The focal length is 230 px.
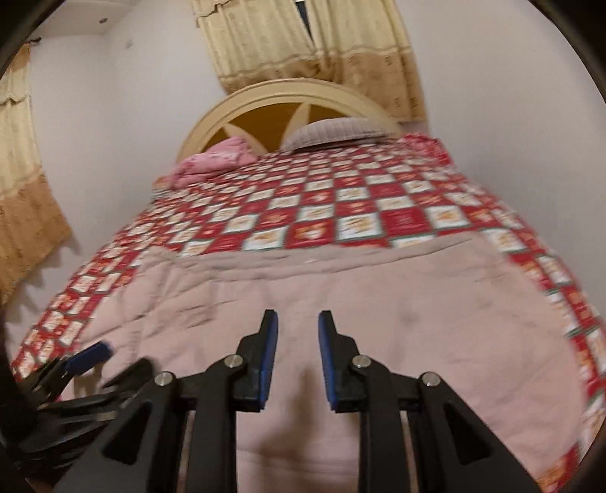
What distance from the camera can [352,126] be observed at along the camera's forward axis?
3.764 feet

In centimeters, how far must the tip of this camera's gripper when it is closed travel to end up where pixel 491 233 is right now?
43.3

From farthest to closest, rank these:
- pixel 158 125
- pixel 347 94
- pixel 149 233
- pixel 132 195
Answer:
pixel 132 195 > pixel 158 125 > pixel 347 94 > pixel 149 233

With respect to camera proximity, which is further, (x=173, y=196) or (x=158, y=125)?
(x=158, y=125)

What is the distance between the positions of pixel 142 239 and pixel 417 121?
1844 millimetres

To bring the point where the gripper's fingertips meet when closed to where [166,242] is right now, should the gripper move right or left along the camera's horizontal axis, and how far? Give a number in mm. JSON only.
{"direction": "left", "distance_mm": 383}

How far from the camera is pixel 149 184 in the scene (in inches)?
73.41

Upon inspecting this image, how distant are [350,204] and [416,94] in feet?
4.71

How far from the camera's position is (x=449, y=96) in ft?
3.80

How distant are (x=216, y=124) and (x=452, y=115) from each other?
1.85 meters

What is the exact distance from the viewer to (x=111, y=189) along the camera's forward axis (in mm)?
1538

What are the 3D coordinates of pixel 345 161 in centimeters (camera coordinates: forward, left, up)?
(92.4, -21.2, 41.8)

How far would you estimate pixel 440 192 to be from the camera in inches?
19.72

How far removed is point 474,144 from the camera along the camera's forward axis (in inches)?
51.96

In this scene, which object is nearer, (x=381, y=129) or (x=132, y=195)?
(x=381, y=129)

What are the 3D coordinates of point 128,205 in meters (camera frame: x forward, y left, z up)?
(1.779, 1.617, 0.518)

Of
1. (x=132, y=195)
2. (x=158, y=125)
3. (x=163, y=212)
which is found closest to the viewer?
(x=163, y=212)

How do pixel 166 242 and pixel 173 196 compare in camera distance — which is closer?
pixel 166 242

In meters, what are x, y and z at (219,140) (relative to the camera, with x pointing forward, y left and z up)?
(1.570, 0.594, 0.922)

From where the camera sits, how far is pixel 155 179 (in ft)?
6.00

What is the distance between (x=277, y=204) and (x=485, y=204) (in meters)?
0.56

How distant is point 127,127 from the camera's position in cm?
152.2

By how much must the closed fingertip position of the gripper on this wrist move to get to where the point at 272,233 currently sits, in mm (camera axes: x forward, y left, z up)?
(360, 51, 91)

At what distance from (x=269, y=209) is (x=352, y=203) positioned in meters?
0.22

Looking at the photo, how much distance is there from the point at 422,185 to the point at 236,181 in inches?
31.00

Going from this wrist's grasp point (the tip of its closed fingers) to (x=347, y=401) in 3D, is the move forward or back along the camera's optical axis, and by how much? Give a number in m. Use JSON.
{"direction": "back", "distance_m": 0.076}

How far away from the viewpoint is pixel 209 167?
49.11 inches
